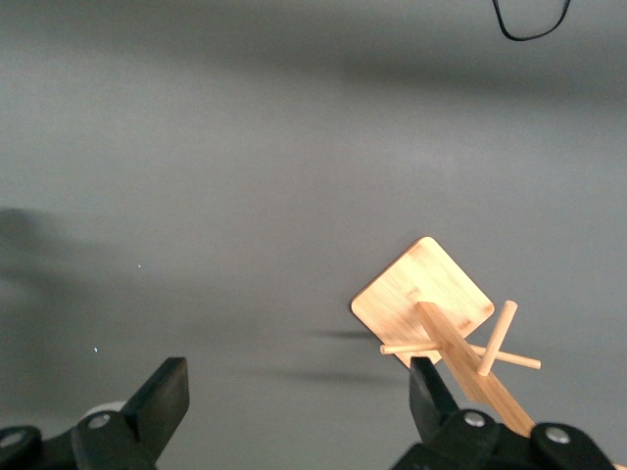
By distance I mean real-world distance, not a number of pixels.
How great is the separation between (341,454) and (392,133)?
51.1 centimetres

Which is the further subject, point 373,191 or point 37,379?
point 37,379

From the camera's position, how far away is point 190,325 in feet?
1.923

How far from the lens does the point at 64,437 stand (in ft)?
0.356

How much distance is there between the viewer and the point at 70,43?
535 mm

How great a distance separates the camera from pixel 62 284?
58.1 centimetres

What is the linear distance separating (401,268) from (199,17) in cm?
45.9

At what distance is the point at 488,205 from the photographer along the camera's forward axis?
554 mm

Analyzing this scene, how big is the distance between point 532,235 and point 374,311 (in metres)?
0.260

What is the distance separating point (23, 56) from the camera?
538mm

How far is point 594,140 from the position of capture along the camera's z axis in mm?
540

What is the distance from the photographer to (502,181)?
550 mm

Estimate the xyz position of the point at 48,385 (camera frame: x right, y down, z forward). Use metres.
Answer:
(-0.430, 0.239, 0.603)

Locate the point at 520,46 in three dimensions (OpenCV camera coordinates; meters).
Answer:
(0.287, -0.267, 0.527)

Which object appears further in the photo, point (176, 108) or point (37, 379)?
point (37, 379)

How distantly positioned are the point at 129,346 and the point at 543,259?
2.128 ft

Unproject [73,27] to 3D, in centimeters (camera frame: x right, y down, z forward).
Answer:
(-34.3, -29.6, 53.2)

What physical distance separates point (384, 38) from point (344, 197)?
9.01 inches

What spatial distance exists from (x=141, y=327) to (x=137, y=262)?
0.103 metres

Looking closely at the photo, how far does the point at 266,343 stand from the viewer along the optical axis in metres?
0.588
